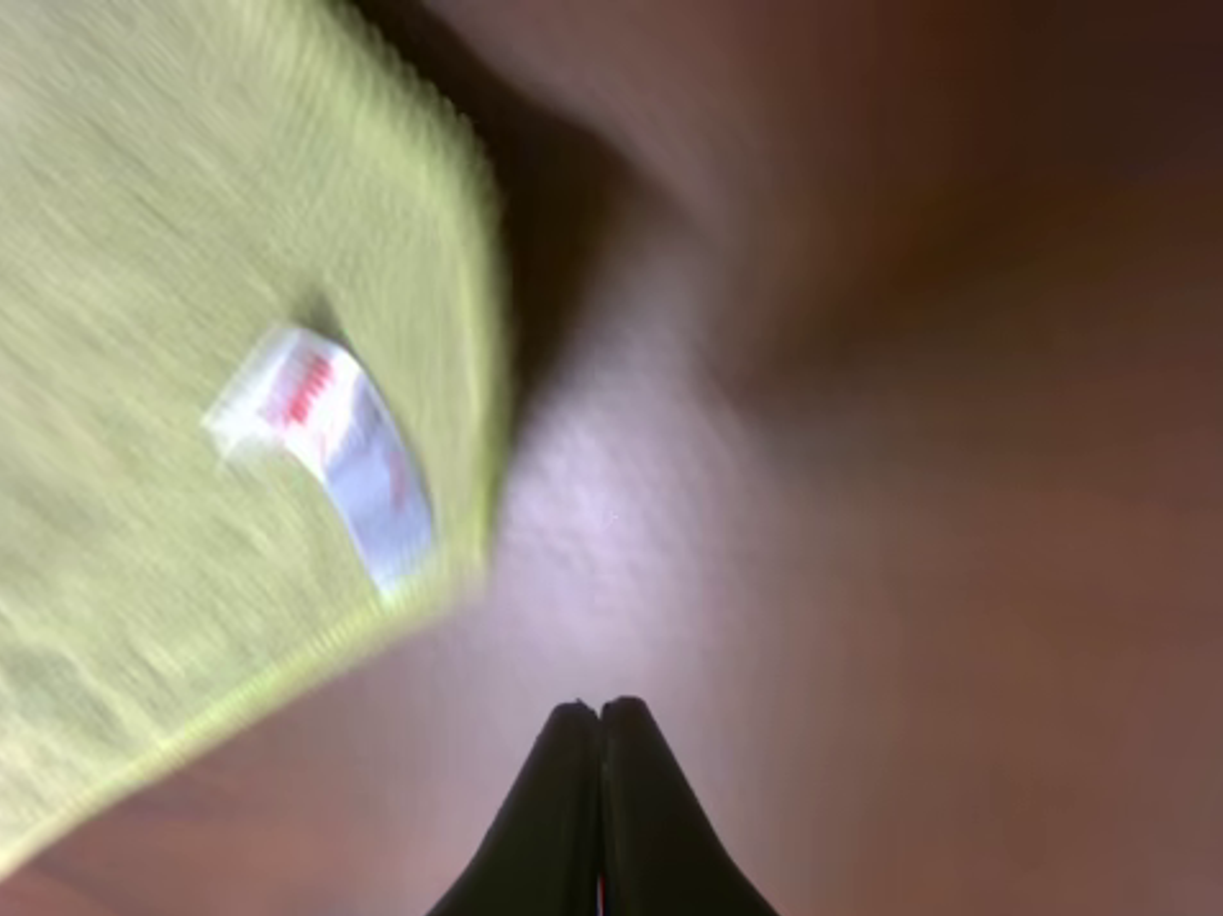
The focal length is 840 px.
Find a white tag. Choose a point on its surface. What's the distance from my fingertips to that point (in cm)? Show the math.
Where the fingertips would meet: pixel (585, 763), depth ≈ 9.5 cm
White tag: pixel (301, 406), depth ≈ 12.9 cm
Ahead = object depth - fingertip depth = 12.9 - 9.5 = 3.4 cm
Right of the fingertips ≈ -4.4 cm
Down from the fingertips ≈ -4.3 cm
Straight-line distance = sqrt(ahead^2 + right^2 + down^2) = sqrt(3.4^2 + (-4.4)^2 + (-4.3)^2) = 7.0 cm
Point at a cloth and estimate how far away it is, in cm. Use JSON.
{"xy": [101, 183], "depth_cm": 11.6}
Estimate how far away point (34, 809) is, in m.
0.220
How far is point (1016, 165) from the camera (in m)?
0.090
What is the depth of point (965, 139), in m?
0.090
